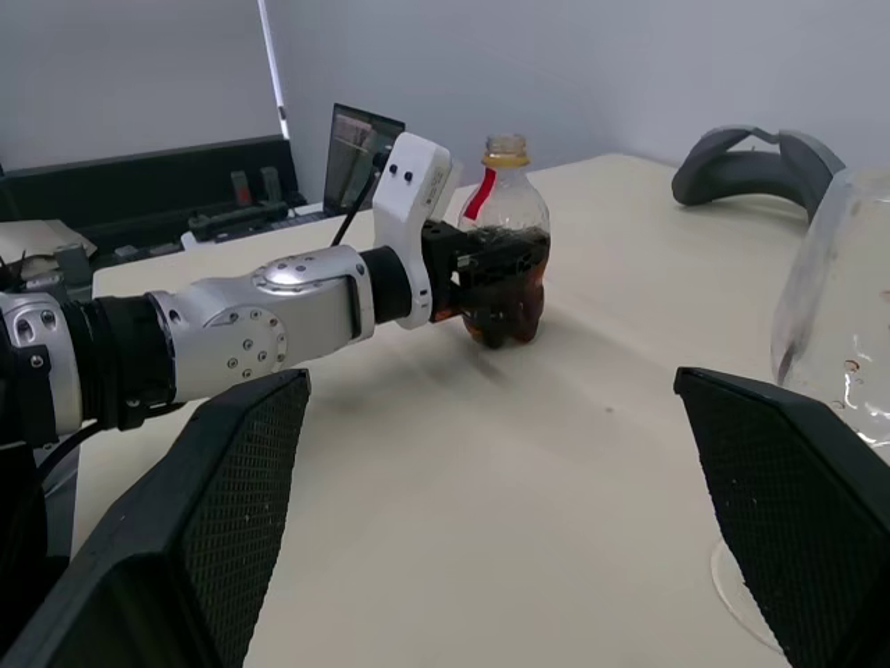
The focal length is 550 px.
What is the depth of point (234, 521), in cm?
6.7
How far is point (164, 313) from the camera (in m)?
0.27
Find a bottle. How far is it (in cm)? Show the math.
Location: (505, 212)
Endpoints: (504, 135), (504, 343)
Apparent size = 343 - 135 = 208 px
Real size: about 14.7 cm
Distance from the camera = focal length * real size / apparent size = 550 * 14.7 / 208 = 38.9 cm
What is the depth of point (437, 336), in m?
0.43
